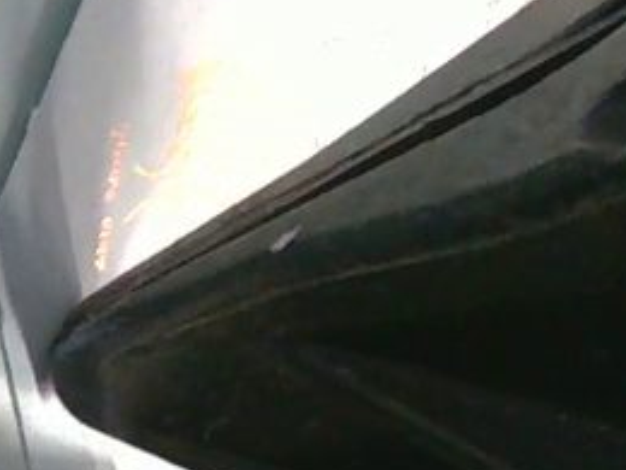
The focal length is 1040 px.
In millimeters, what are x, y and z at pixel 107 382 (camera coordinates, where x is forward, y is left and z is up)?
(112, 23, -16)

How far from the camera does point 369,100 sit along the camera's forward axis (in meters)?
0.172

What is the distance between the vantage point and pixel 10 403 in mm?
118

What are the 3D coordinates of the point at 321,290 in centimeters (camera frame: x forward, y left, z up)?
(9.1, 0.0, -0.5)

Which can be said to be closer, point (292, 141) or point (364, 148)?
point (364, 148)

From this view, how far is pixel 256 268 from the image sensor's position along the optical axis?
0.093 meters

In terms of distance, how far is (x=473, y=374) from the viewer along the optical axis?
0.093m

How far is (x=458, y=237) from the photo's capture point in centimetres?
7.7

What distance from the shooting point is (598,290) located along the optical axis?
3.24 inches

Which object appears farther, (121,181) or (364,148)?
(121,181)

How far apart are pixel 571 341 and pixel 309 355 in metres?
0.024

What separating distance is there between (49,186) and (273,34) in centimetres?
4.2

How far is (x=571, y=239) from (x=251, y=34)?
0.220ft

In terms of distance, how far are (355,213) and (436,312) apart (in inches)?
0.44

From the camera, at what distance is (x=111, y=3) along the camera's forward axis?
11.2 cm

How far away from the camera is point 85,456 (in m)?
0.135

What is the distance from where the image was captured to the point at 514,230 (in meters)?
0.074

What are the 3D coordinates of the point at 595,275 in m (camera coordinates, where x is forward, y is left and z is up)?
(0.081, -0.021, -0.003)

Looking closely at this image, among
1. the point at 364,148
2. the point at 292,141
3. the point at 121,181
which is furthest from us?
the point at 292,141

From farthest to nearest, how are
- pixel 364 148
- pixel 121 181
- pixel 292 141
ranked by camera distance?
pixel 292 141, pixel 121 181, pixel 364 148

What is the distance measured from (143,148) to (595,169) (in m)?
0.069

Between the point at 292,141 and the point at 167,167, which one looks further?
the point at 292,141
